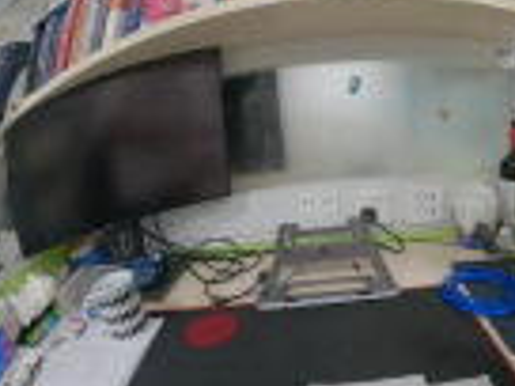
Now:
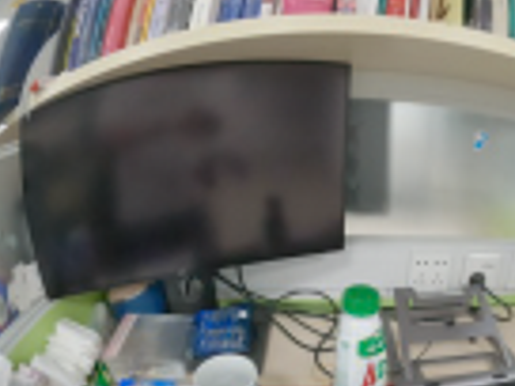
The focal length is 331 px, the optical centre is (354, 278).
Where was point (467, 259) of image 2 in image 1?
[355, 195]
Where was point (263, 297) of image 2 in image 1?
[183, 247]
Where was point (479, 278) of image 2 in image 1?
[370, 213]
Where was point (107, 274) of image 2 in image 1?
[59, 232]
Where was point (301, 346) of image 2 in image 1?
[200, 280]
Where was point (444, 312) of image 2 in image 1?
[328, 243]
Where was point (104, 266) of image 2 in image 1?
[58, 226]
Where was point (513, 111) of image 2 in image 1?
[384, 53]
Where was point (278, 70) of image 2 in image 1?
[164, 63]
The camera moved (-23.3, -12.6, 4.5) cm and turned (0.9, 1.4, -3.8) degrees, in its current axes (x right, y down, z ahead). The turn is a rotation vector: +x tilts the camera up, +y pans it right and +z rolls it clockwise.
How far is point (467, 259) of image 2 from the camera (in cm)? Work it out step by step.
In image 1: (355, 195)
Lens distortion: too large to triangulate
Depth by eye ~ 64.3 cm
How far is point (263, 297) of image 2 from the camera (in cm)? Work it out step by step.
In image 1: (183, 247)
Lens distortion: too large to triangulate
Depth by eye ~ 66.0 cm
